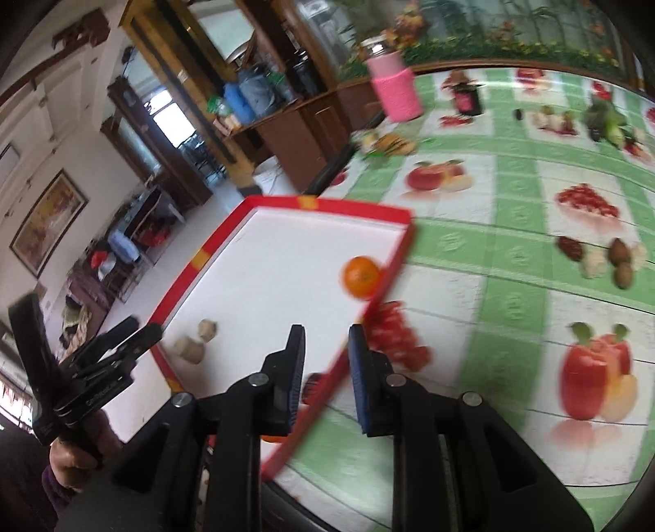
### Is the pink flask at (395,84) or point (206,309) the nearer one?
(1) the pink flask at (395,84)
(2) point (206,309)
2

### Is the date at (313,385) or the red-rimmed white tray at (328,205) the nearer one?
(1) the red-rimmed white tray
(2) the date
2

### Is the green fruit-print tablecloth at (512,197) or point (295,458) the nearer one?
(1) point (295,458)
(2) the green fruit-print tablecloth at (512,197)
1

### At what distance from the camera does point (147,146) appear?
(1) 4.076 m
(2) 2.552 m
2

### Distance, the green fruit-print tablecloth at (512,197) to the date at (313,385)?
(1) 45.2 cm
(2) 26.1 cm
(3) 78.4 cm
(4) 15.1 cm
2

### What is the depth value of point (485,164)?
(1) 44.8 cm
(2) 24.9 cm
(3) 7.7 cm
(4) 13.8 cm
2

